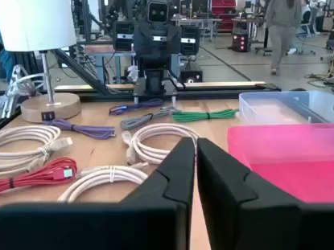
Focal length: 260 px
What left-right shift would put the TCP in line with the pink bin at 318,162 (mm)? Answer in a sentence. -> The left-right offset of the pink bin at 318,162 with respect to the end effector is 242 millimetres right.
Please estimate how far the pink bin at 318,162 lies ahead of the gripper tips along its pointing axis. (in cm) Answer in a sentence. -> Depth-wise, along the approach, the pink bin at 318,162 lies in front of the fingers by 29.1 centimetres.
